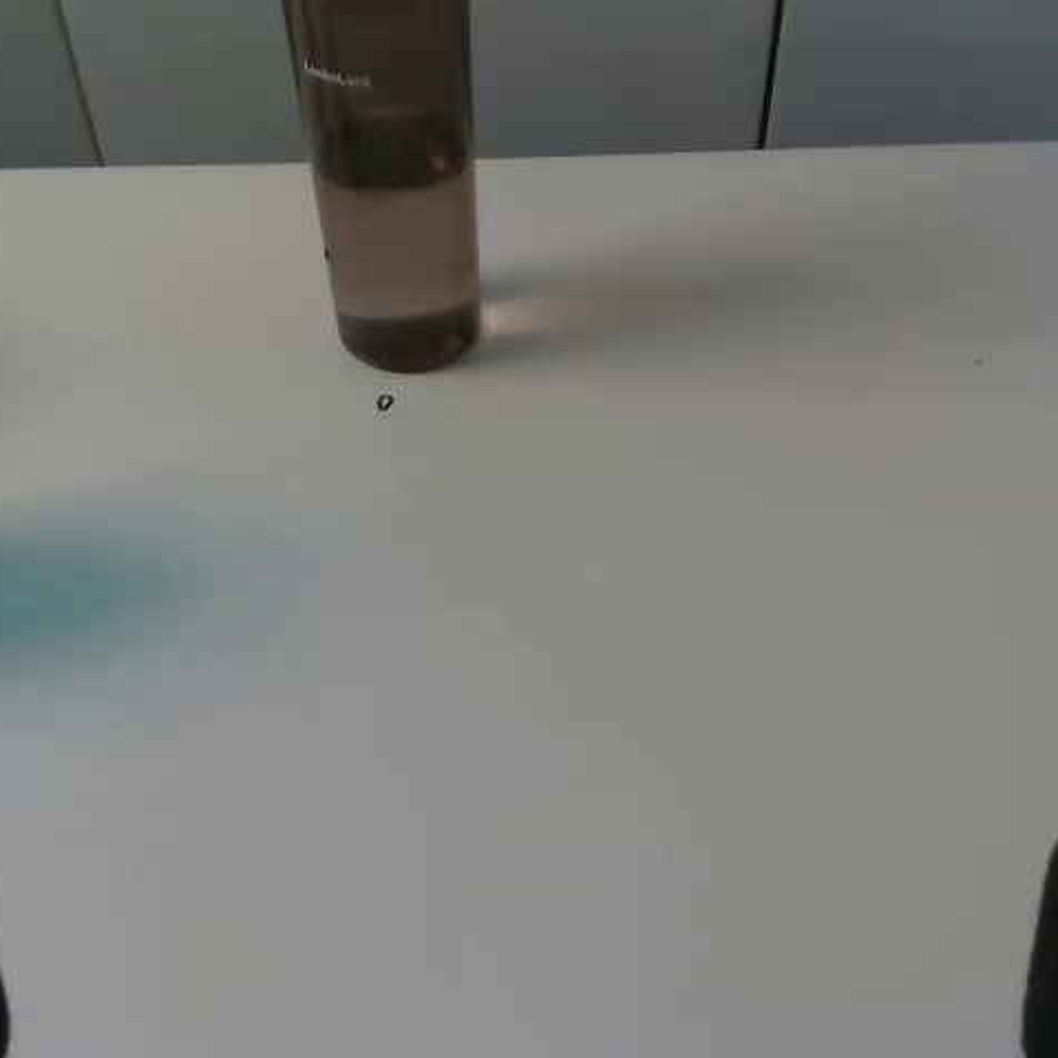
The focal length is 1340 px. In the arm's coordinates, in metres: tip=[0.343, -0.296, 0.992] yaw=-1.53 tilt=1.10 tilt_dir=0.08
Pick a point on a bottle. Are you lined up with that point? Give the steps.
Bottle: pixel (398, 197)
Where the gripper would land if lowered straight down: below the image
Offset right in the image: about -0.027 m
Offset up in the image: about 0.331 m
Image right, in the arm's axes = (cos(yaw), sin(yaw)) = (cos(-1.53), sin(-1.53)) = (0.041, -0.999)
Image up, in the arm's axes = (-sin(yaw), cos(yaw)) = (0.999, 0.041)
Move = offset right * image right + offset up * image up = -0.027 * (0.041, -0.999) + 0.331 * (0.999, 0.041) = (0.330, 0.041) m
Goal = tip + move = (0.343, -0.296) + (0.330, 0.041) = (0.673, -0.255) m
Length of the move = sqrt(0.330^2 + 0.041^2) = 0.333 m
Lined up (within 0.02 m)? 0.333 >= 0.02, so no
